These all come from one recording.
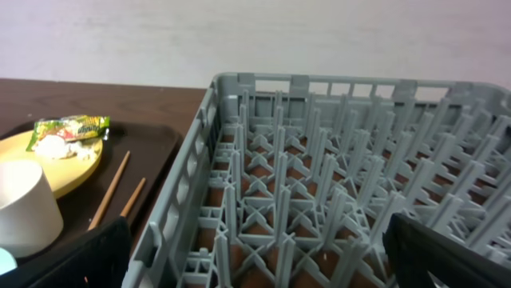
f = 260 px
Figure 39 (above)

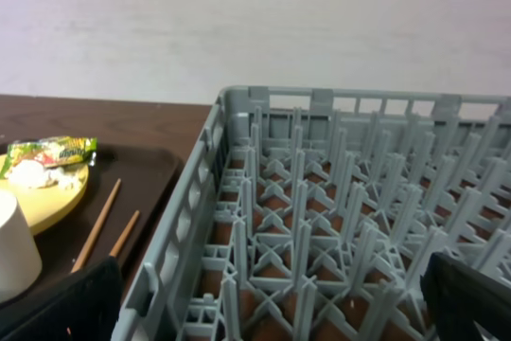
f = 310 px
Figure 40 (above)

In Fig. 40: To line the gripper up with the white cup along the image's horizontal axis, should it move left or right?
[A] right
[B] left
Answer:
B
